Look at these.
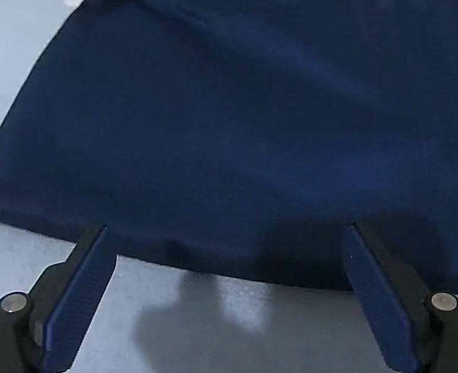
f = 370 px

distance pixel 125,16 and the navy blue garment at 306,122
Looks like 16.8 centimetres.
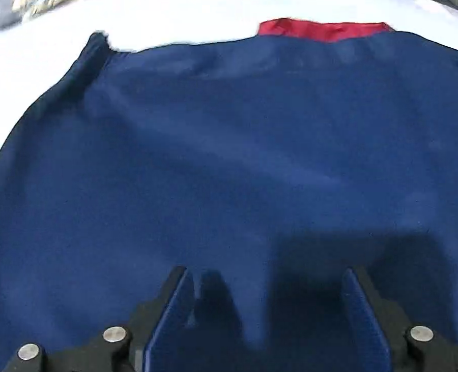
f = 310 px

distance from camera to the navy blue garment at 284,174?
I'd estimate 18.5 centimetres.
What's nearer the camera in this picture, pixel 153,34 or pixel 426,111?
Pixel 426,111 is the nearer one.
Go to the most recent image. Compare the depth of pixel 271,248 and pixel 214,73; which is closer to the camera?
That's pixel 271,248.
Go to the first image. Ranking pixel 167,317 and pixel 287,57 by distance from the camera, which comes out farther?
Farther: pixel 287,57
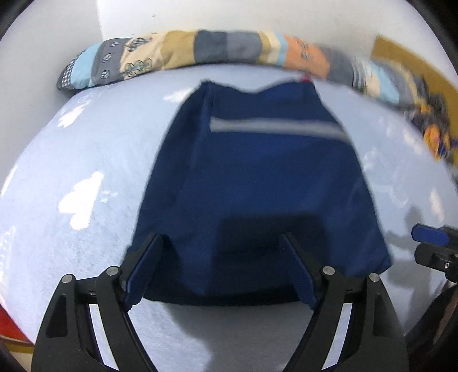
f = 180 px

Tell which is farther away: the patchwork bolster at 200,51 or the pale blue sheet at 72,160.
The patchwork bolster, I'd say.
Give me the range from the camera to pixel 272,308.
Around 11.7 centimetres.
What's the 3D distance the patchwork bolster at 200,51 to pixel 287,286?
About 60.7 centimetres apart.
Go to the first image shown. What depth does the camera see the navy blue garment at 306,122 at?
It's 22.6 centimetres away.
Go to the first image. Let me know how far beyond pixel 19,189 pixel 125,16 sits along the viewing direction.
Roughly 7.6 centimetres.
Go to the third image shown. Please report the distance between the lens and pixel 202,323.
Looks like 11.2 centimetres.
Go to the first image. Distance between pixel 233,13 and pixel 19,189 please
Roughly 21.1 centimetres.
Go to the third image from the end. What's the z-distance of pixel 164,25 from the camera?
Its depth is about 26.4 centimetres.
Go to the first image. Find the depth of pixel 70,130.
Approximately 21.3 centimetres.
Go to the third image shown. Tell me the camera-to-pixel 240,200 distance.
14.3 centimetres or so.
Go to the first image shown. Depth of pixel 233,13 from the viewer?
27.6 centimetres or so.
